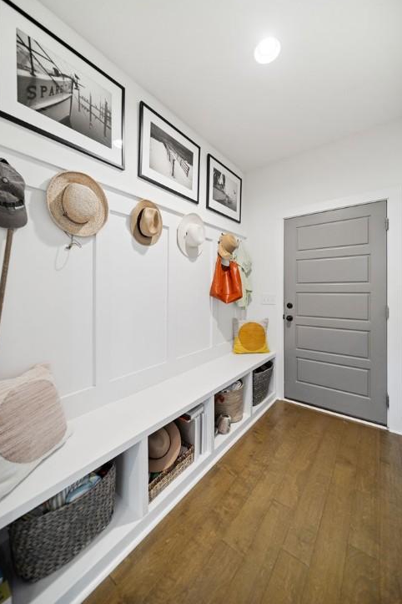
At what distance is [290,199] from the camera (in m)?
2.55

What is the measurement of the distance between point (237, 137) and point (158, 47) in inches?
39.9

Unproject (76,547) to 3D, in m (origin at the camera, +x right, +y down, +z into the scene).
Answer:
(-0.52, 1.02, 1.03)

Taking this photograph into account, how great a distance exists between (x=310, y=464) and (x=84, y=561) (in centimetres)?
140

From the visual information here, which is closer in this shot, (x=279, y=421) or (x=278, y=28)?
(x=278, y=28)

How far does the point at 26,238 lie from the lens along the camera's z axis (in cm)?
115

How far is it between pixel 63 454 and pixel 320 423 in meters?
2.05

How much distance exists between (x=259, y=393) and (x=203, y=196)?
1951mm

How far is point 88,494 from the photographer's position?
104cm

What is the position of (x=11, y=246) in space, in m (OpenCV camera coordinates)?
(-0.84, -0.25, 1.06)

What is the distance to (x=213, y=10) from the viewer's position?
1.21 meters

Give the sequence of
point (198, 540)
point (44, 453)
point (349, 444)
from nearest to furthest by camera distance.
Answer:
point (44, 453)
point (198, 540)
point (349, 444)

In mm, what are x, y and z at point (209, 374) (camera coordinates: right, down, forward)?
(72, 586, 1971)

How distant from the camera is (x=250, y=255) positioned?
112 inches

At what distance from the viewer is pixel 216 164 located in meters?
2.39

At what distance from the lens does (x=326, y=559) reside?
1099mm

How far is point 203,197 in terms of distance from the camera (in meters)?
2.23

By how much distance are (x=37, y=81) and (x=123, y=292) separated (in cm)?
115

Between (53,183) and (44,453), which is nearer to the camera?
(44,453)

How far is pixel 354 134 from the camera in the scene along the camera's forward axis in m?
2.17

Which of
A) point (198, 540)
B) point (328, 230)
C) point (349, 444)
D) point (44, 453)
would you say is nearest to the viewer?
point (44, 453)

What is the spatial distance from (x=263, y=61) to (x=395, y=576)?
107 inches

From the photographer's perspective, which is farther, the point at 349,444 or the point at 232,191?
the point at 232,191
